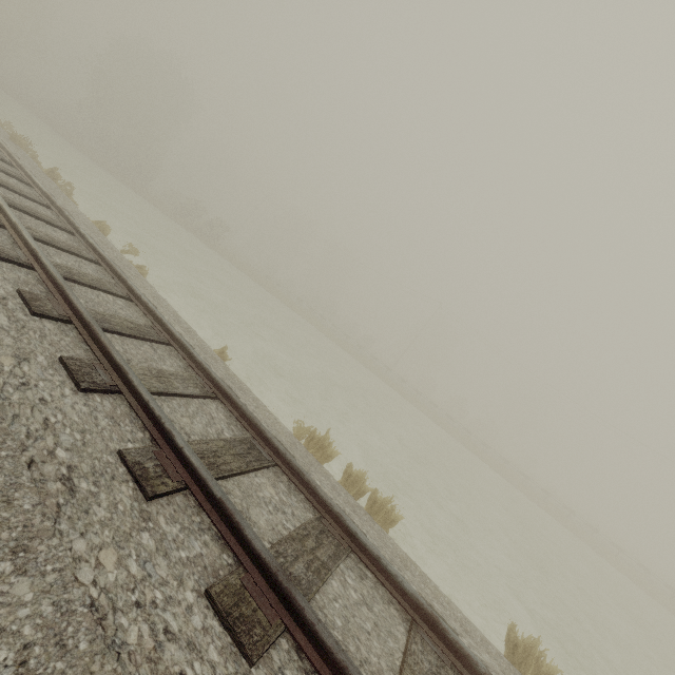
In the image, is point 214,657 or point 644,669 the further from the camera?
point 644,669

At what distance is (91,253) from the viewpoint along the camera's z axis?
702 centimetres

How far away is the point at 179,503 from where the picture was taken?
298 centimetres

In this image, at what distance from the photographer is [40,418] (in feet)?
9.48

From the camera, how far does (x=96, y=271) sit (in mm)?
6531

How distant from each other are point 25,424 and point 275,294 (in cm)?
3398

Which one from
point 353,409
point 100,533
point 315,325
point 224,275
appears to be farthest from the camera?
point 315,325

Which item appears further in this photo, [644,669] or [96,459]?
[644,669]

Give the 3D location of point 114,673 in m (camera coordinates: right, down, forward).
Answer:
(-1.24, 1.87, 1.88)

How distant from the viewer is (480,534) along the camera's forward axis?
12.5 metres

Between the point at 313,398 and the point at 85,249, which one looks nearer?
the point at 85,249

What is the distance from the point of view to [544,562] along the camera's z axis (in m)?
14.5

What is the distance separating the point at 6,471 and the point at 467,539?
12.4 m

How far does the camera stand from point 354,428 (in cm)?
1389

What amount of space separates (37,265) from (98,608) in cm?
494

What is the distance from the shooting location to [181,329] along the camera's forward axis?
7262 millimetres

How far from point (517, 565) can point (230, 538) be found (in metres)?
13.4

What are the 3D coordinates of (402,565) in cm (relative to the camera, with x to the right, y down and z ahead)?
(91, 320, 472)

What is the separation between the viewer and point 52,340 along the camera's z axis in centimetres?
381

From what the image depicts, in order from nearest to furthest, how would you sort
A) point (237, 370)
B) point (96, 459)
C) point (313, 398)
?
point (96, 459)
point (237, 370)
point (313, 398)
